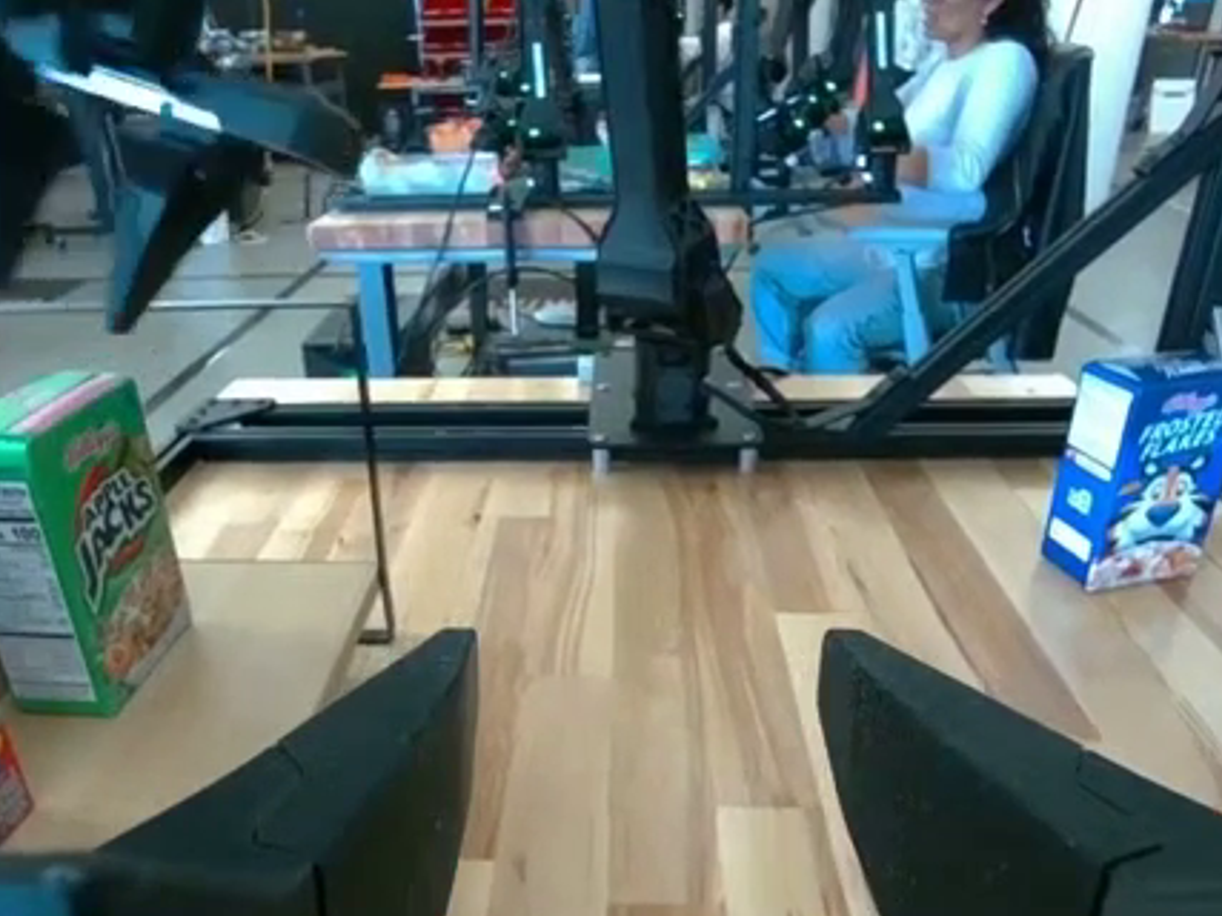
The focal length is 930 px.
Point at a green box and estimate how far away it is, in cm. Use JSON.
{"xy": [41, 462], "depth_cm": 32.9}
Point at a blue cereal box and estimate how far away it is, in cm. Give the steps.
Pixel: (1160, 405)
Endpoints: (1116, 586), (1174, 355)
Size in the image = sqrt((1174 - 1116)^2 + (586 - 355)^2) = 238 px
Real size ≈ 13.0 cm
Distance from the camera = focal length * real size / size in the image = 930 * 13.0 / 238 = 50.8 cm
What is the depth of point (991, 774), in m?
0.07
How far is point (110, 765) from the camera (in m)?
0.35
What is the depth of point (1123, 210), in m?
0.59
